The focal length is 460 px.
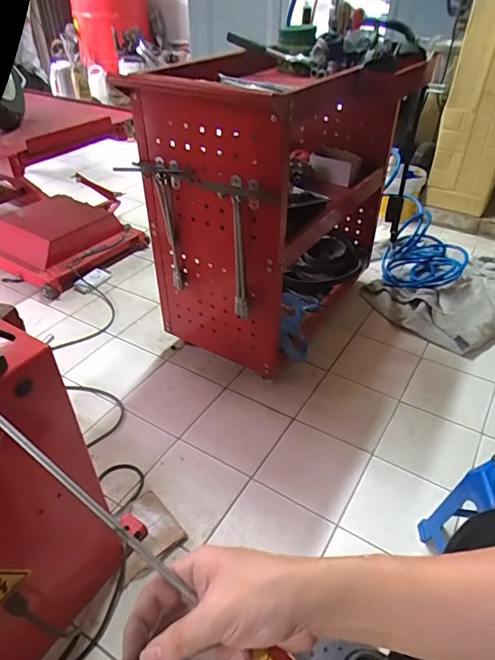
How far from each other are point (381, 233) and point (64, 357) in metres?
1.318

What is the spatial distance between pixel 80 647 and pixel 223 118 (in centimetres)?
94.9

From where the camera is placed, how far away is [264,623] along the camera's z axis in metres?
0.271

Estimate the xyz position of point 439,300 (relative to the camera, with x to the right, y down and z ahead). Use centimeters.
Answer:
(64.7, -10.0, 154.2)

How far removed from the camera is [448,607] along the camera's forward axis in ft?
0.909

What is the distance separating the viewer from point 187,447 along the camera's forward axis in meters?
1.084

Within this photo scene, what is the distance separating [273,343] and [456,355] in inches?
23.74

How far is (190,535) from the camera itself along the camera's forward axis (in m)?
0.896

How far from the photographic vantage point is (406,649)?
0.285m

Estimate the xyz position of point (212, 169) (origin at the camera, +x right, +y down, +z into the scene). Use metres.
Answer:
(-0.070, -0.323, 0.920)

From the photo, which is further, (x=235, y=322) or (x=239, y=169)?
(x=235, y=322)

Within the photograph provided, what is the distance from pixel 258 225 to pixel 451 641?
30.55 inches

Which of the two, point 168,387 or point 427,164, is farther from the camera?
point 427,164

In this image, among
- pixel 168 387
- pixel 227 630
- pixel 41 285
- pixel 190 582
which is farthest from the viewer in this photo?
pixel 41 285

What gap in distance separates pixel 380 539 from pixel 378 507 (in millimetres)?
69

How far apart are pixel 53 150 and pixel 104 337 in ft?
1.893

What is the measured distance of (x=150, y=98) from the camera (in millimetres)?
912

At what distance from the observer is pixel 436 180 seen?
81.59 inches

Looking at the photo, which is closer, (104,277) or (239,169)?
(239,169)

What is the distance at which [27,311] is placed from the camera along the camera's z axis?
156.8 centimetres

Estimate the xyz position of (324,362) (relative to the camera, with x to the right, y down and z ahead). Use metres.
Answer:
(0.218, 0.092, 1.299)

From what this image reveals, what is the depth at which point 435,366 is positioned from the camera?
1.328 m

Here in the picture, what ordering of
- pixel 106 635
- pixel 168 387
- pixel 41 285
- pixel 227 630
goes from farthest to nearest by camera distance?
pixel 41 285, pixel 168 387, pixel 106 635, pixel 227 630
